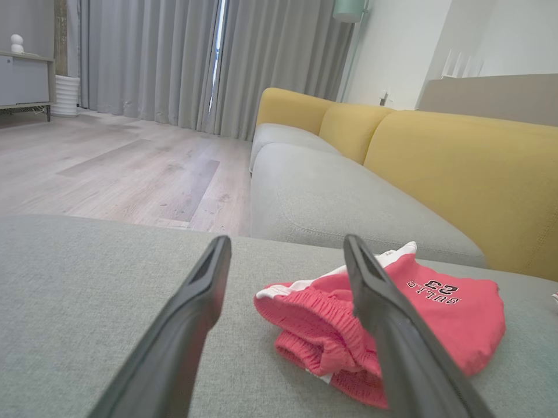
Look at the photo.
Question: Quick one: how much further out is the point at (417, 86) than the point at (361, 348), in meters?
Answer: 1.62 metres

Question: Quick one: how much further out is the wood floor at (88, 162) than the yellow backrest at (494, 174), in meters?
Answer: 0.87 metres

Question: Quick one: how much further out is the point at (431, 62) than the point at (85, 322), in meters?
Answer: 1.48 metres

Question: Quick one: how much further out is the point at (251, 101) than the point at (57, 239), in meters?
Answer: 3.14 metres

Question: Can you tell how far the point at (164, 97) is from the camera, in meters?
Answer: 3.37 metres

